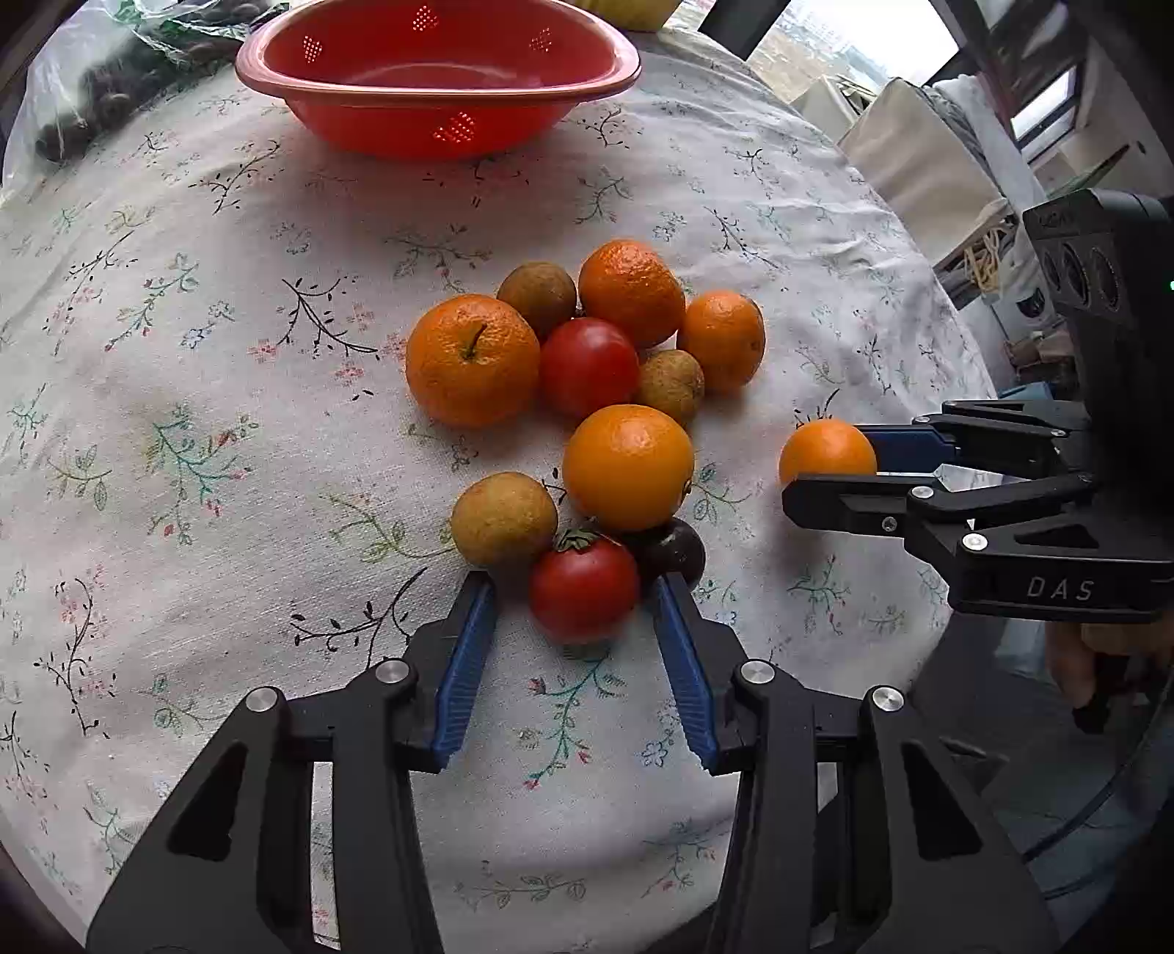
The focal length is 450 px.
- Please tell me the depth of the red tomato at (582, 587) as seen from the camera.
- about 110mm
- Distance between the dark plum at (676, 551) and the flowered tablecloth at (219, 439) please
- about 143mm
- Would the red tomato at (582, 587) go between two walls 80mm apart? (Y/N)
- Y
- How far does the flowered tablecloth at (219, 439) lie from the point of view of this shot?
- about 107mm
